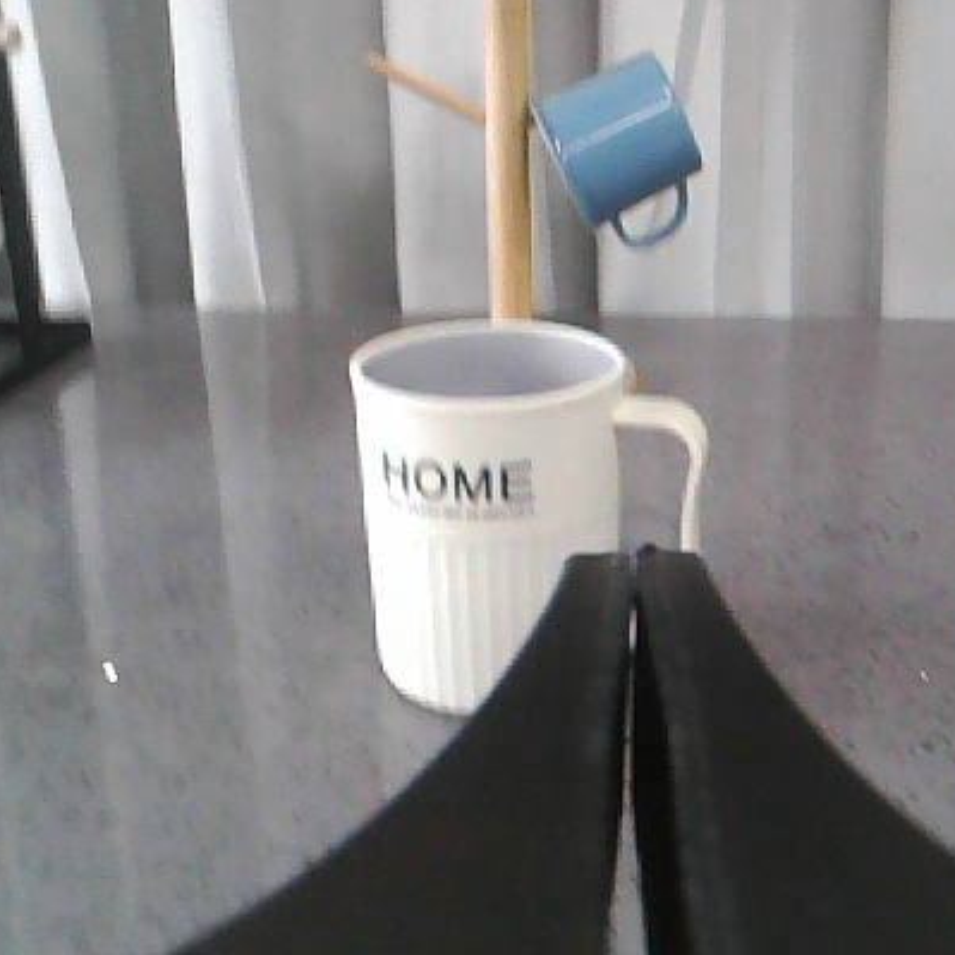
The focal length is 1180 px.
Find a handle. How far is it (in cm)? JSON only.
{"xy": [666, 415], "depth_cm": 34.7}
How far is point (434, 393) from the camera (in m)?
0.384
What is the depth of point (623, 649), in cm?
9.3
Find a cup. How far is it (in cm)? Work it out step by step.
Location: (618, 135)
Edge pixels: (566, 184), (690, 129)
Span in the image = √((690 - 566)² + (184 - 129)²) = 136 px
True span ≈ 6.7 cm
Distance from the camera = focal length × true span / span in the image = 1180 × 6.7 / 136 = 58.1 cm
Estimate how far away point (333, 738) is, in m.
0.336
